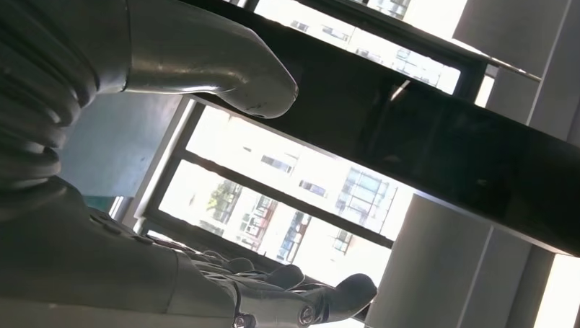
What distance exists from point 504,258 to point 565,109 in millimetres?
1453

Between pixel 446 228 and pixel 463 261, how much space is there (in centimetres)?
25.3

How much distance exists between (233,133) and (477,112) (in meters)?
2.449

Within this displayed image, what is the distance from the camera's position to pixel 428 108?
1.377 feet

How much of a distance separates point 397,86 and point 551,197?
0.816 ft

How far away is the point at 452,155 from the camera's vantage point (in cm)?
41.6

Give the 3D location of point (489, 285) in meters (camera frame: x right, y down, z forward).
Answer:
(1.423, 0.866, 2.210)

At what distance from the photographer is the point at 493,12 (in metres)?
2.910

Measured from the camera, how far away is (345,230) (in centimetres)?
269.8

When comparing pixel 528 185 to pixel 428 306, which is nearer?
pixel 528 185

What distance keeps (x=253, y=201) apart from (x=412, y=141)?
7.876 feet

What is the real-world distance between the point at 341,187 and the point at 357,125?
7.761 feet

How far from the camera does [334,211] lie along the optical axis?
2.722 metres

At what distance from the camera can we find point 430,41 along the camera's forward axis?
291.9 centimetres

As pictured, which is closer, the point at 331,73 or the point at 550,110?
the point at 331,73

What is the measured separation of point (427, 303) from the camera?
221.5 cm

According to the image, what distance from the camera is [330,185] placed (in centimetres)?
274.3

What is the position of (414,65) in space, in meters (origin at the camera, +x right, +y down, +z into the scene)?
(1.173, -0.932, 2.964)

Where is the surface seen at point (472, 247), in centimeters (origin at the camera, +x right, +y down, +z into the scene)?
(133.0, 61.0, 226.1)

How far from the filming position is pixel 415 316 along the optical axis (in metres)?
2.206

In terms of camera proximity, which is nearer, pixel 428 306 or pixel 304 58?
pixel 304 58
